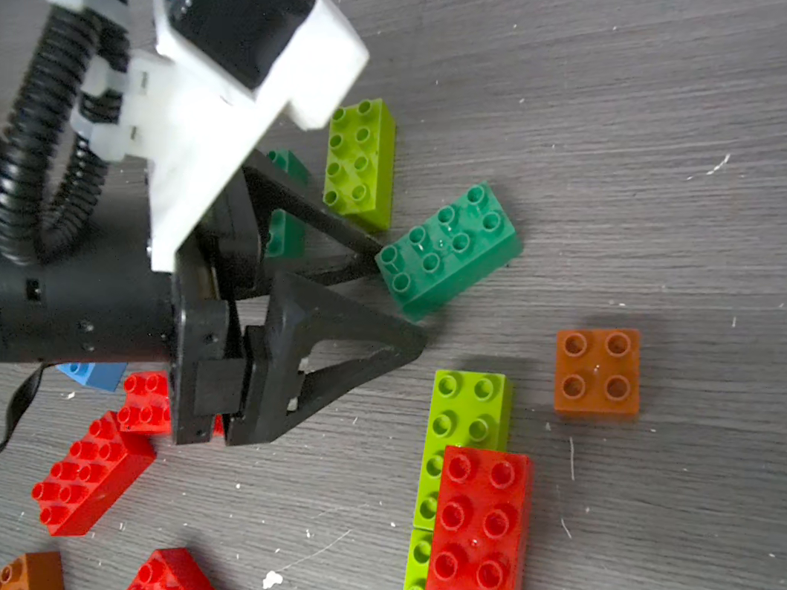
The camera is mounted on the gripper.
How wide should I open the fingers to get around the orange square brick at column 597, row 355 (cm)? 3.1 centimeters
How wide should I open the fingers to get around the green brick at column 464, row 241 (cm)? 3.5 centimeters
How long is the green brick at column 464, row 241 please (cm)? 6.2 centimeters
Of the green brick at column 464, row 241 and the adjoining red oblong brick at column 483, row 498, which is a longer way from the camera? The green brick
